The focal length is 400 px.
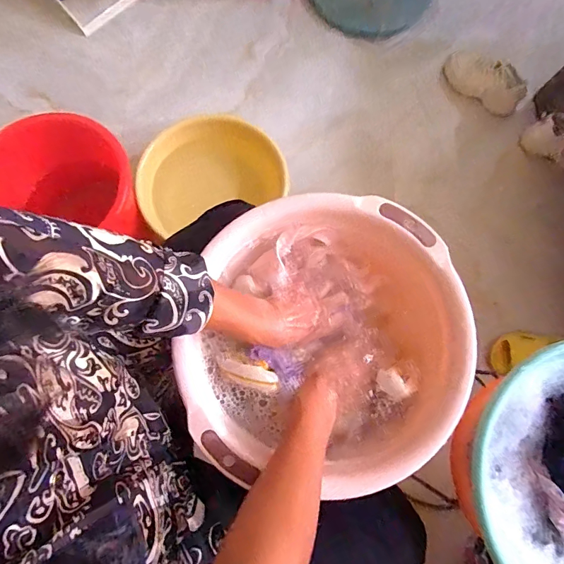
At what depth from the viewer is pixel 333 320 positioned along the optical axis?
0.548 metres

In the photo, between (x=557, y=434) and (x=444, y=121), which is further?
(x=444, y=121)

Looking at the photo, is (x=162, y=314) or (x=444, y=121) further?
(x=444, y=121)

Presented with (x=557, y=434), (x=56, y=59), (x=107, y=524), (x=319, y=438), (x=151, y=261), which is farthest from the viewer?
(x=56, y=59)

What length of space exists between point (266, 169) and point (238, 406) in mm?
693

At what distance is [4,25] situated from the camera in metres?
1.128

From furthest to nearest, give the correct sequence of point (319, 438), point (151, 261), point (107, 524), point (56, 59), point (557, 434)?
point (56, 59), point (557, 434), point (319, 438), point (151, 261), point (107, 524)

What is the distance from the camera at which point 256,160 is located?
3.383ft

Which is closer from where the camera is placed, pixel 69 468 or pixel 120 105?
pixel 69 468

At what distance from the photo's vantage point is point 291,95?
121.3 cm

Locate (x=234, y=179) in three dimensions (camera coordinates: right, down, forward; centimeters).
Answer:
(-12.5, -27.0, 104.2)

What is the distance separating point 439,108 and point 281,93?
1.632ft

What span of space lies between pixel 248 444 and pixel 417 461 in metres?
0.201

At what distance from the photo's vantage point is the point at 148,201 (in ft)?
3.341

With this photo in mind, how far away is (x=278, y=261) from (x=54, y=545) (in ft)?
1.304

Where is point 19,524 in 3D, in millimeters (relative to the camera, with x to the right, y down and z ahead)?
(-148, 136, 223)

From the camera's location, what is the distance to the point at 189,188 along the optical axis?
3.392 feet

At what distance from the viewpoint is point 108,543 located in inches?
9.87

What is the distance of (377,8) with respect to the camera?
4.317 ft

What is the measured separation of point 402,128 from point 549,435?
0.967m

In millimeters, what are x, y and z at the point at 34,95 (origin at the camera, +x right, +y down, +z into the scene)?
(-706, -532, 1133)

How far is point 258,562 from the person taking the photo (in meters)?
0.347

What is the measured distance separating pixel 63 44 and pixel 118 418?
1.241m
